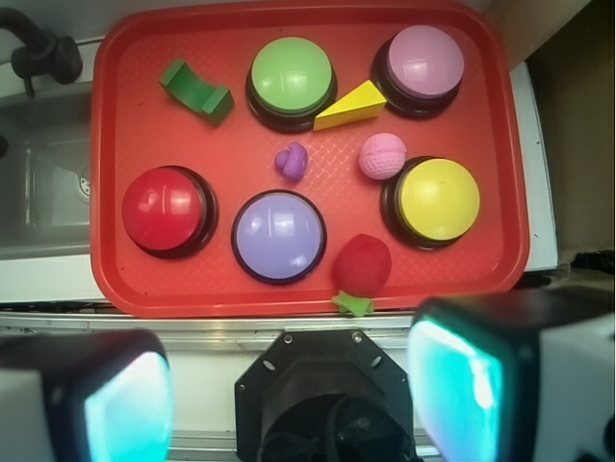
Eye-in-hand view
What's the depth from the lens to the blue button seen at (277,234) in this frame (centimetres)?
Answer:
26.5 cm
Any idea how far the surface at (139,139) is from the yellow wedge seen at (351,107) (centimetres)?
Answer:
20.3 cm
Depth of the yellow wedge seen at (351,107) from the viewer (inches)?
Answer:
10.9 in
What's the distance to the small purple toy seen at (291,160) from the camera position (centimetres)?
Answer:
27.5 cm
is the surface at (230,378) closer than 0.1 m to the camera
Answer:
No
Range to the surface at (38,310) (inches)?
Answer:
11.8 in
